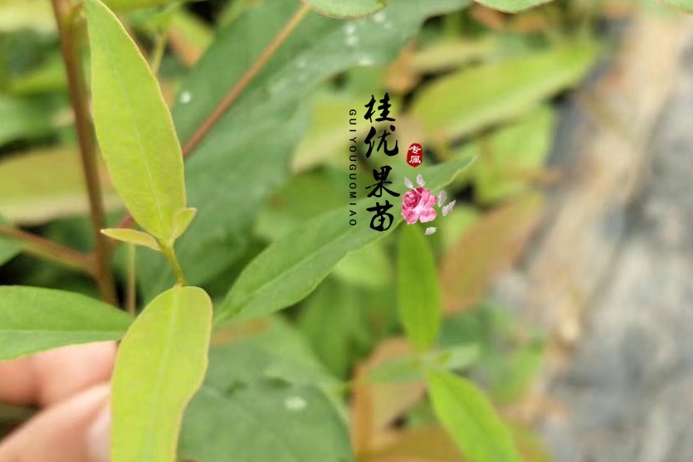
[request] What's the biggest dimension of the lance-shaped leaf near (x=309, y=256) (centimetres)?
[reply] Maybe 5.9 cm.
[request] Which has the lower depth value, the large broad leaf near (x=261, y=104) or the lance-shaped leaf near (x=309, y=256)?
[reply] The lance-shaped leaf.
